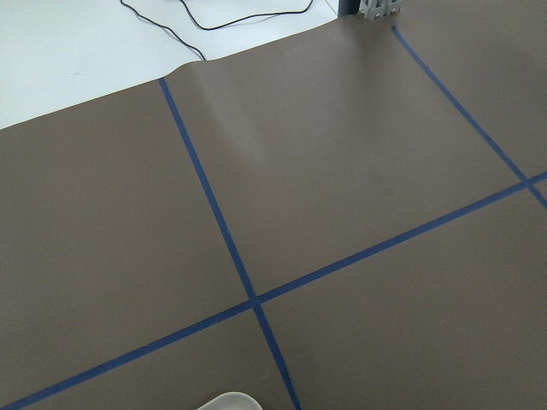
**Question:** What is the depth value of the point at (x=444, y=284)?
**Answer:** 47.5 cm

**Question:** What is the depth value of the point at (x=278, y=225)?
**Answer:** 51.6 cm

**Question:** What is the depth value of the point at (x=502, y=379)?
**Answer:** 42.5 cm

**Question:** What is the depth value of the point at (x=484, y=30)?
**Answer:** 67.5 cm

